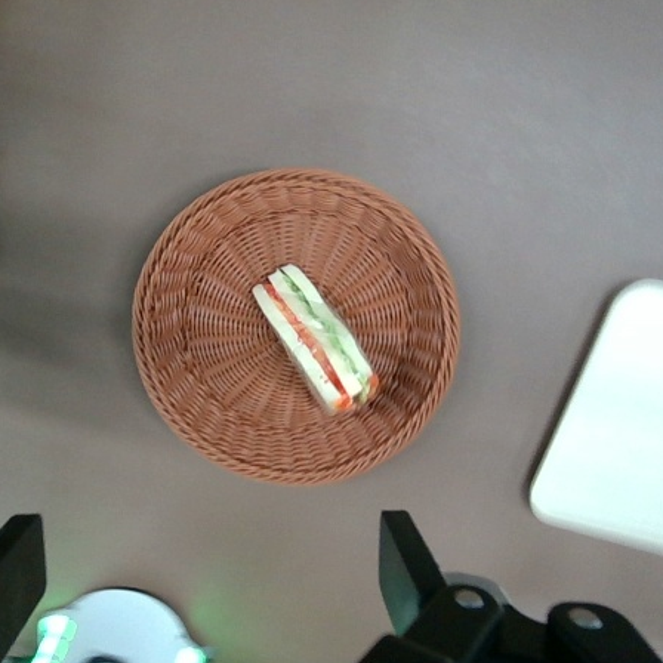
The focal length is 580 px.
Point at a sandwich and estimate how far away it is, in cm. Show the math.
Position in the image: (317, 339)
Endpoints: (290, 355), (341, 323)
Span in the image = sqrt((341 - 290)**2 + (355 - 323)**2) = 60 px
True span ~ 5.1 cm
Depth = focal length * true span / span in the image = 580 * 5.1 / 60 = 49.3 cm
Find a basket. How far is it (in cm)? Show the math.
Position in the image: (206, 351)
Endpoints: (132, 327), (459, 327)
Span in the image = 459 - 132 = 327 px
True span ~ 29.2 cm
Depth = focal length * true span / span in the image = 580 * 29.2 / 327 = 51.8 cm
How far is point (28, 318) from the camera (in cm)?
57.6
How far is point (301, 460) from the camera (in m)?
0.56
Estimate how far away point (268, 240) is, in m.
0.53
